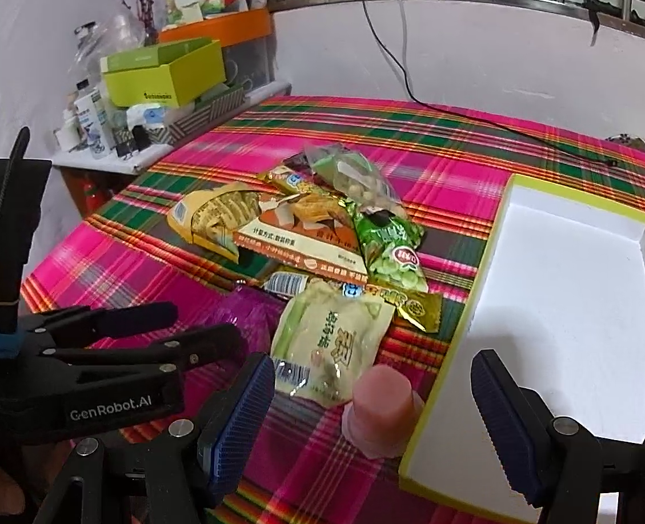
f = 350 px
I need to know which of the spot at pixel (487, 446) and the spot at pixel (265, 229) is farther from the camera.
=> the spot at pixel (265, 229)
For my depth test, please say which of the spot at pixel (285, 416) and the spot at pixel (552, 3) is the farther object.
=> the spot at pixel (552, 3)
distance from camera to the spot at pixel (429, 362)?
=> 0.199m
Tell me how far into the scene the spot at pixel (111, 64) sits, measured from the camera.
=> 0.574m
is the spot at pixel (423, 227) closer than 0.6m to the camera
=> yes
Q: distance between the spot at pixel (285, 416) and the spot at pixel (265, 229)?
=> 0.117m
Estimate the true distance between the spot at pixel (111, 64) and the spot at pixel (429, 362).
=> 0.813m
